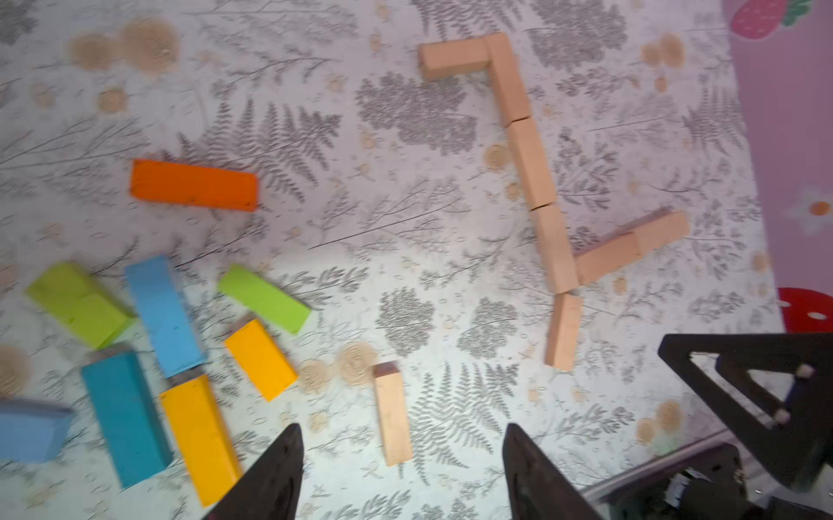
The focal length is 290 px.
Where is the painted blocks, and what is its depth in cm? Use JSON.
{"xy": [162, 325], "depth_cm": 22.5}
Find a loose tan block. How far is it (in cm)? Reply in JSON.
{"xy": [393, 415], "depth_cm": 26.2}
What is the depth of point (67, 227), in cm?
22.6
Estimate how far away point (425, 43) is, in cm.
30.5
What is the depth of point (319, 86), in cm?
27.6
